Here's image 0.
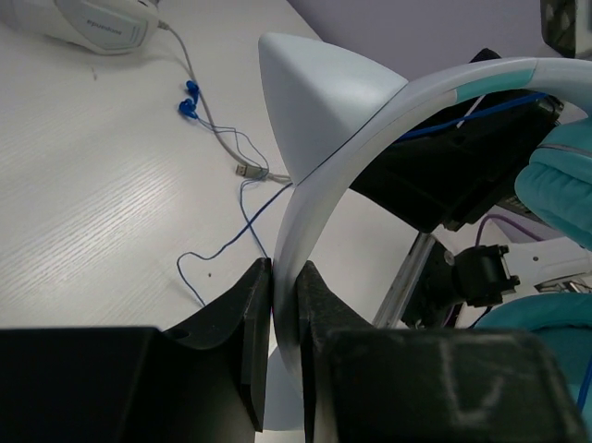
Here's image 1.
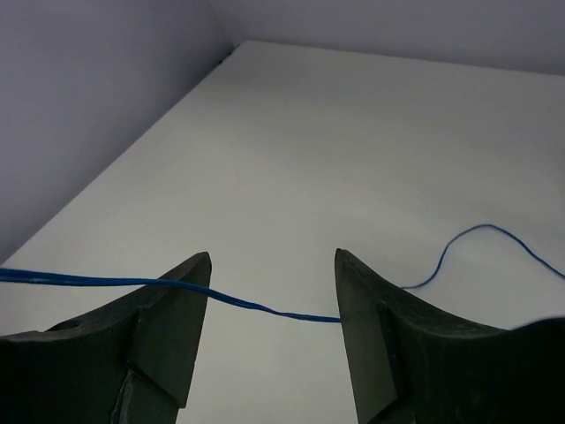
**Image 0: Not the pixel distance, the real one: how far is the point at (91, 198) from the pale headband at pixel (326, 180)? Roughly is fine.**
About 0.38 metres

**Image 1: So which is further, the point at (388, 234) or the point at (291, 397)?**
The point at (388, 234)

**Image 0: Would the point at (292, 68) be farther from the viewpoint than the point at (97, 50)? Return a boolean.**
False

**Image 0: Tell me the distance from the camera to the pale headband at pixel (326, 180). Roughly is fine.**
About 0.11 metres

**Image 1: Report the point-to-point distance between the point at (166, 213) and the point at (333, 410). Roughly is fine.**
About 0.33 metres

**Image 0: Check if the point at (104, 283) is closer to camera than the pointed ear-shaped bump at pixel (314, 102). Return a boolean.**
False

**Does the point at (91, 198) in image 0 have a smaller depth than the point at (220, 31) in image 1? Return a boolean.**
True

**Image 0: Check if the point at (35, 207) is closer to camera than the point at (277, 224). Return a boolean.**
True

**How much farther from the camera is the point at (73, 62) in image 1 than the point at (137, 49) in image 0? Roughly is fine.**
0.11 metres

